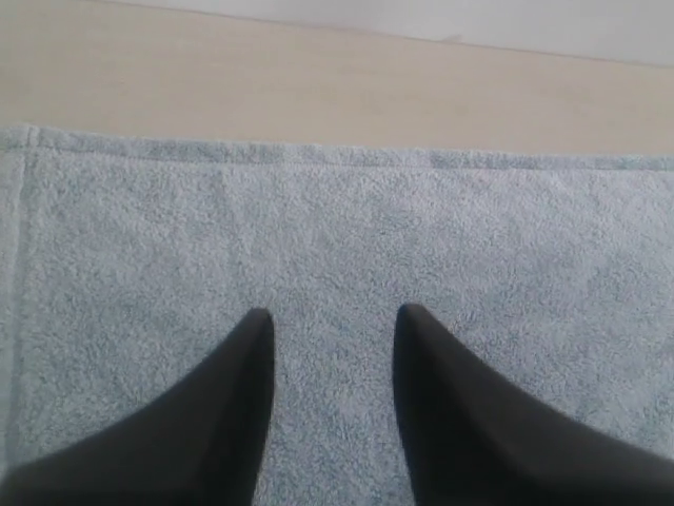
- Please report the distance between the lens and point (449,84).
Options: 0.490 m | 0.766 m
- 0.490 m
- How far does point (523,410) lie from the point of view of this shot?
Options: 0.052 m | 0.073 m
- 0.073 m
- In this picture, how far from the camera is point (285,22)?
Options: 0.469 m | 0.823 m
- 0.469 m
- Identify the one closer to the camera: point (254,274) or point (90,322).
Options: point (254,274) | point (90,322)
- point (90,322)
